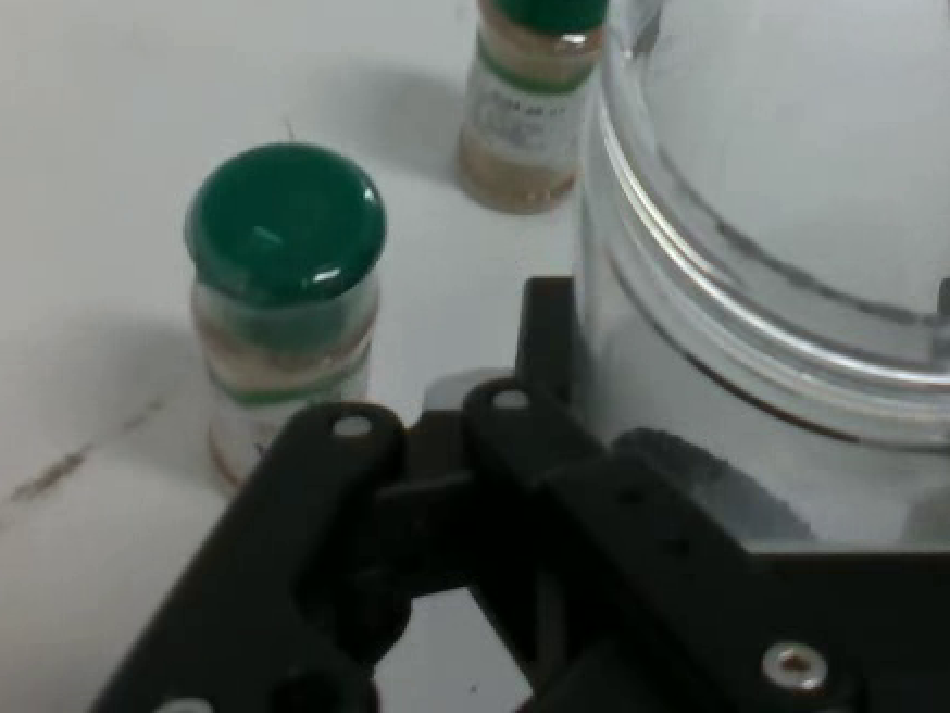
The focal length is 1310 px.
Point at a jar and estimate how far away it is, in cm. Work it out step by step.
Position in the image: (285, 222)
Endpoints: (194, 318), (376, 302)
Apparent span = sqrt((376 - 194)^2 + (318 - 302)^2) = 183 px
Physical span ≈ 3.6 cm
Depth = focal length * physical span / apparent span = 1310 * 3.6 / 183 = 25.8 cm
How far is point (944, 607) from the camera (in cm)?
11.2
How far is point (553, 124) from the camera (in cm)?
34.4
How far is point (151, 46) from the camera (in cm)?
39.4
